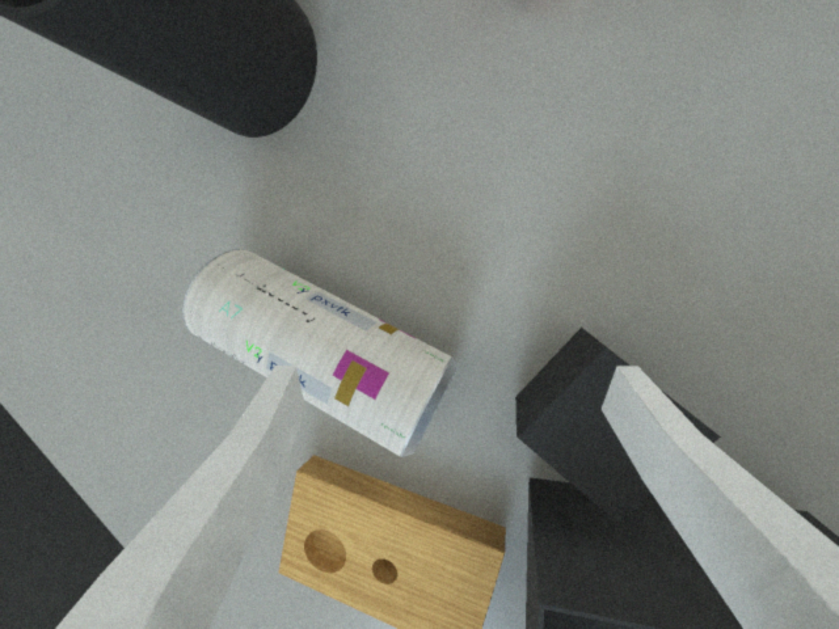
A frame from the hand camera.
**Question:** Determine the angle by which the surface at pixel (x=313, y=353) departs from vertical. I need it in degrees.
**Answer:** 75 deg.

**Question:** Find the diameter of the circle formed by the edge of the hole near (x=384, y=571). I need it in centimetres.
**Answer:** 1.5 cm.

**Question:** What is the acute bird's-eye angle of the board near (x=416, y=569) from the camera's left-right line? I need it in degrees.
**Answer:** 13 deg.

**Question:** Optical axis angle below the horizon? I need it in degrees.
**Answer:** 74 deg.

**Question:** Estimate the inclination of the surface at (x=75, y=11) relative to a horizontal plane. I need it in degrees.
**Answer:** 90 deg.

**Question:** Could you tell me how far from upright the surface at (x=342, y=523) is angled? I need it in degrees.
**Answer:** 90 deg.

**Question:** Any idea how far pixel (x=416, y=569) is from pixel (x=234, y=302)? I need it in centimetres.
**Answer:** 17.0 cm.

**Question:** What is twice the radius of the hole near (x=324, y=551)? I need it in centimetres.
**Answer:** 2.7 cm.

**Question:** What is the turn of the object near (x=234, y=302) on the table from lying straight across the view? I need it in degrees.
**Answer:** 25 deg.

